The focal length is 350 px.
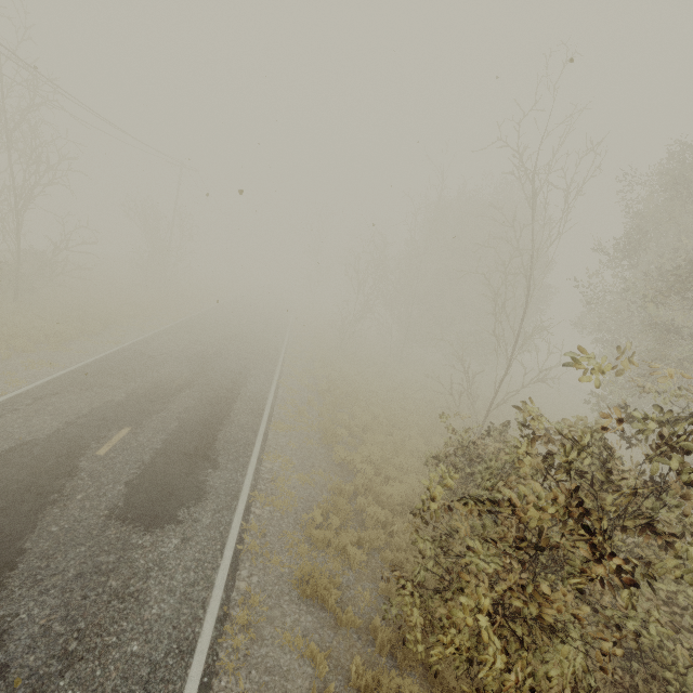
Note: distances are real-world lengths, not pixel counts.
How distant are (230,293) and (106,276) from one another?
44.2ft

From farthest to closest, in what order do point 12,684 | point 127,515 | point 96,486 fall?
point 96,486 → point 127,515 → point 12,684

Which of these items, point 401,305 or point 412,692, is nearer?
point 412,692

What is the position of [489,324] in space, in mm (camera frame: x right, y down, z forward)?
(12700, -1965, 30672)

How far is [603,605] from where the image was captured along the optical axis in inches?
150

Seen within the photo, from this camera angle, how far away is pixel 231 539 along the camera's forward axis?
23.7 feet

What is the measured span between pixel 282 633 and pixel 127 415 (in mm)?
7744

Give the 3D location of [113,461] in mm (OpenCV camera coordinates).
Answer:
(-5630, 2782, 8359)

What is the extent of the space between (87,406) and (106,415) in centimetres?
78

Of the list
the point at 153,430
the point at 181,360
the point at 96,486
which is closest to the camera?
the point at 96,486

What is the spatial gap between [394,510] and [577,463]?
643cm

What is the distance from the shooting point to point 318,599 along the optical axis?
6445mm

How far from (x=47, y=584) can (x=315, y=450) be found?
748cm

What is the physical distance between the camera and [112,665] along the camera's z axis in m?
4.65

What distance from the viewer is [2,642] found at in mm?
4535

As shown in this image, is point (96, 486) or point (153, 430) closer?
point (96, 486)

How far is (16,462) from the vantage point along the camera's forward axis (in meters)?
7.55

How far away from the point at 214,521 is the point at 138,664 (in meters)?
2.85

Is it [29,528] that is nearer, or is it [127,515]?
[29,528]

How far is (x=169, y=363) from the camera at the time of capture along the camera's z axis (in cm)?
1541

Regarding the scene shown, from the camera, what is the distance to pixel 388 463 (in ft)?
39.9

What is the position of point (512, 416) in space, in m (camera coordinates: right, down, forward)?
(10.83, 4.55, 22.58)

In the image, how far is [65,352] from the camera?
1435 cm
